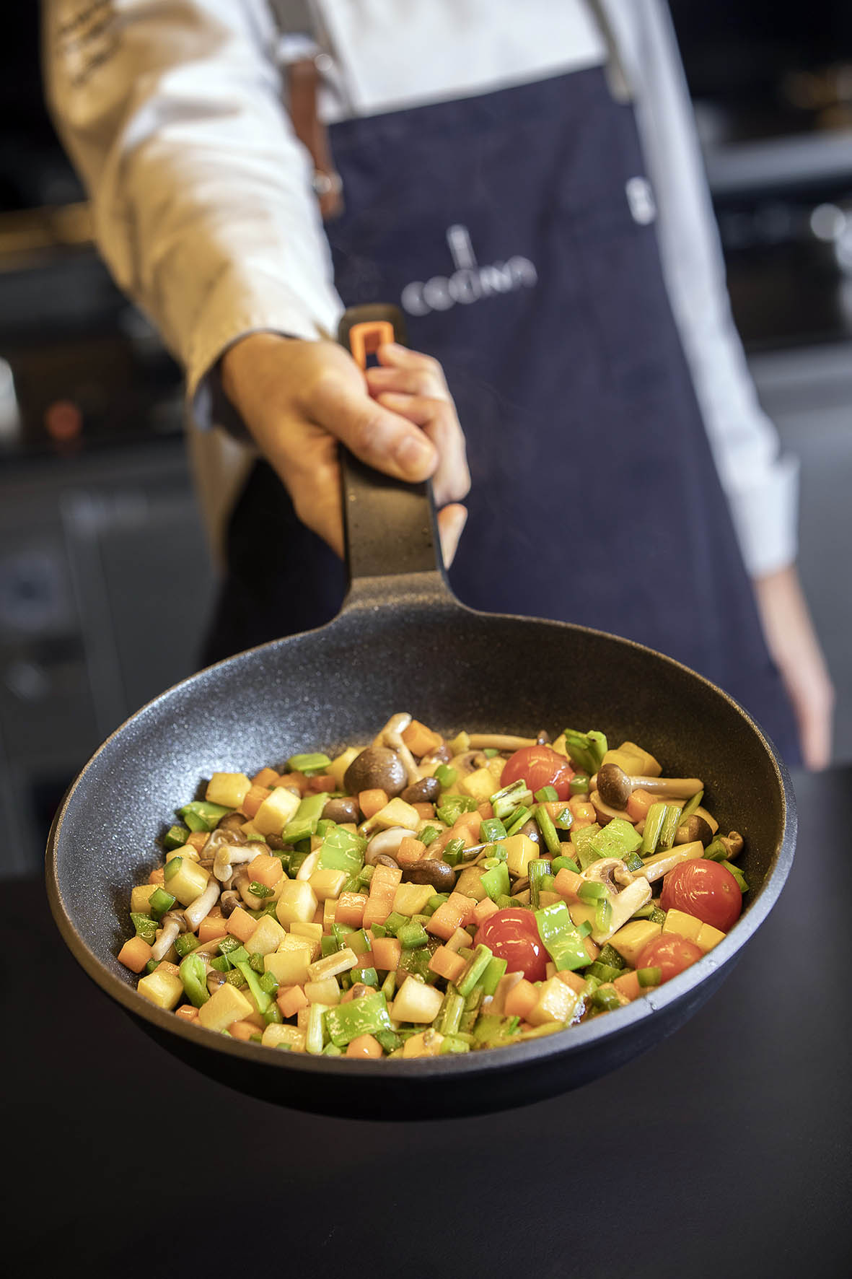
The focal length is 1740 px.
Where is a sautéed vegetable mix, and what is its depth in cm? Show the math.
Position in the image: (431, 893)
Endpoints: (135, 929), (739, 852)
Apparent size = √((739 - 135)² + (929 - 852)²) = 609 px
Physical size ≈ 24.0 cm
Depth = focal length · physical size / apparent size = 1740 · 24.0 / 609 = 68.6 cm
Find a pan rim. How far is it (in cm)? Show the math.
Position in the image: (470, 1059)
Endpoints: (55, 921), (787, 870)
Apparent size = √((787 - 55)² + (921 - 870)²) = 734 px
Physical size ≈ 23.7 cm
Depth = focal length · physical size / apparent size = 1740 · 23.7 / 734 = 56.2 cm
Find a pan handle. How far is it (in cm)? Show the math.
Position in the image: (384, 498)
Endpoints: (363, 306), (397, 595)
Apparent size = √((397 - 363)² + (595 - 306)²) = 291 px
Physical size ≈ 12.8 cm
Depth = focal length · physical size / apparent size = 1740 · 12.8 / 291 = 76.5 cm
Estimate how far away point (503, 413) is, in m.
1.020
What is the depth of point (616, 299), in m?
1.044
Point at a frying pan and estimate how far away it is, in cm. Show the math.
Position in the image: (342, 712)
Endpoints: (47, 846), (770, 750)
Apparent size = √((770 - 47)² + (846 - 750)²) = 729 px
Physical size ≈ 31.0 cm
Depth = focal length · physical size / apparent size = 1740 · 31.0 / 729 = 74.0 cm
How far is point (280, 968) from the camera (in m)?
0.662
